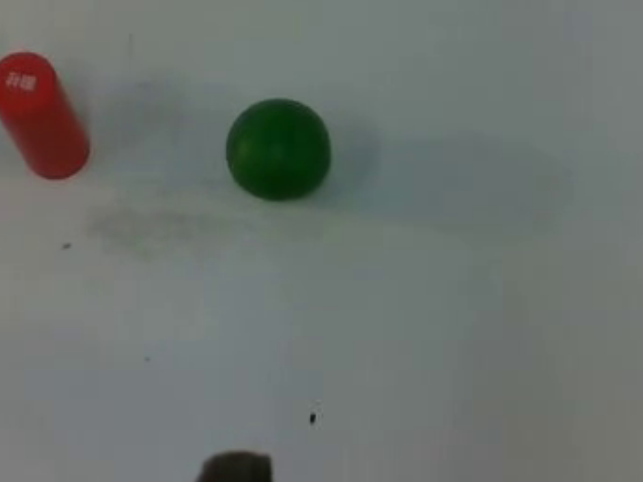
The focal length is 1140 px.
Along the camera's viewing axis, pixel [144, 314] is 476 mm out.
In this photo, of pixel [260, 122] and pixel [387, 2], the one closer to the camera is pixel [260, 122].
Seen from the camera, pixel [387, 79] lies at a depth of 519 mm.
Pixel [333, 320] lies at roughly 471 mm from the camera.
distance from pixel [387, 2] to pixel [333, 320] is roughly 162 mm
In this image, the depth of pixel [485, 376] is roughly 458 mm.
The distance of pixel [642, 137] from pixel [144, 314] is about 229 mm.
